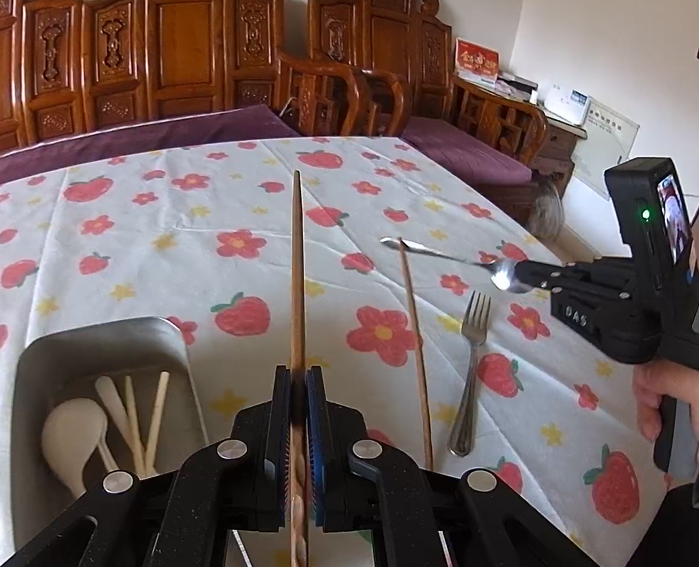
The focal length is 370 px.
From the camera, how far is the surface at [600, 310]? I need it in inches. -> 7.0in
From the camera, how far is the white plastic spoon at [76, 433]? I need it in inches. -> 6.5in
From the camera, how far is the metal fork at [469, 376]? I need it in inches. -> 12.0in
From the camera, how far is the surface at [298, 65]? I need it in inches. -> 38.2in
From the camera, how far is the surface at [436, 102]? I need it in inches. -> 58.7in
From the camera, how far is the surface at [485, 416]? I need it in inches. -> 10.9in
